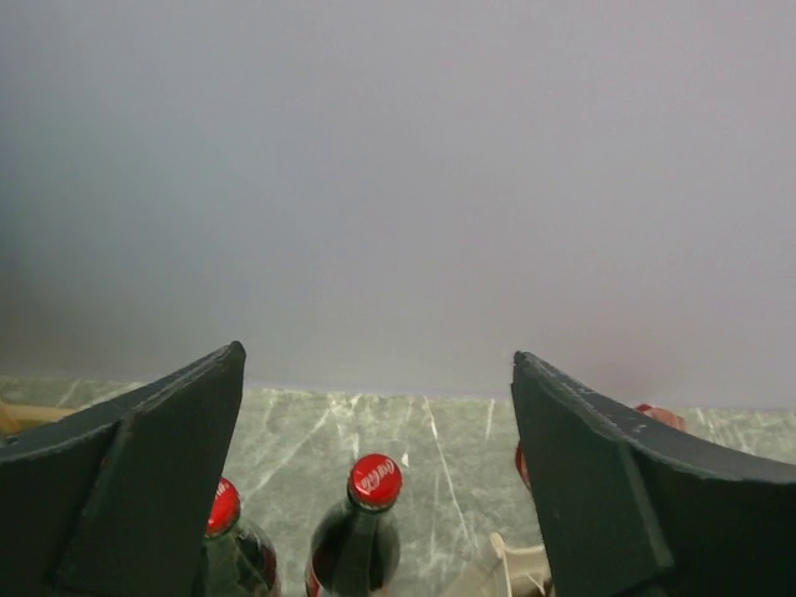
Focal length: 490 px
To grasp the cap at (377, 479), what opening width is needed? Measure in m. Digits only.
0.026

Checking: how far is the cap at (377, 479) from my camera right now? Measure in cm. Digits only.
24.8

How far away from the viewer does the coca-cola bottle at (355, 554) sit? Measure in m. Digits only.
0.288

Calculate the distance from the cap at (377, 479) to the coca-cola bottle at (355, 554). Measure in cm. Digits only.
7.3

